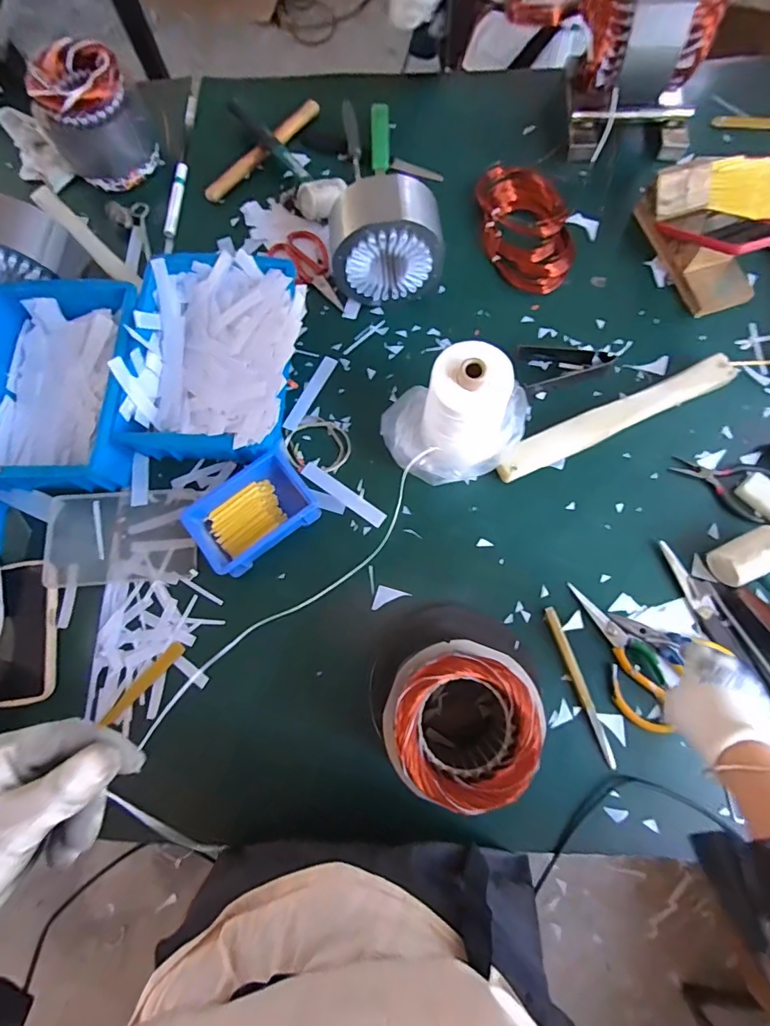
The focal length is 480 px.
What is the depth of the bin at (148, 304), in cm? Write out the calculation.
Opposite edges: (207, 253), (207, 460)
Real span: about 27.5 cm
Apparent span = 460 - 253 = 207 px
Distance = focal length * real span / apparent span = 480 * 27.5 / 207 = 63.8 cm
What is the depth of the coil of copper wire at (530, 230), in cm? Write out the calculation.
Opposite edges: (513, 166), (537, 295)
Real span: about 19.6 cm
Apparent span = sqrt((537 - 513)^2 + (295 - 166)^2) = 131 px
Distance = focal length * real span / apparent span = 480 * 19.6 / 131 = 71.8 cm
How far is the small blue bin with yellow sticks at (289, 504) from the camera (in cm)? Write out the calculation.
Opposite edges: (200, 552), (302, 480)
Real span: about 15.9 cm
Apparent span = sqrt((302 - 200)^2 + (552 - 480)^2) = 125 px
Distance = focal length * real span / apparent span = 480 * 15.9 / 125 = 61.1 cm
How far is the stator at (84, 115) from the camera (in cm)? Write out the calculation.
Opposite edges: (51, 43), (135, 188)
Real span: about 25.8 cm
Apparent span = sqrt((135 - 51)^2 + (188 - 43)^2) = 168 px
Distance = focal length * real span / apparent span = 480 * 25.8 / 168 = 73.7 cm
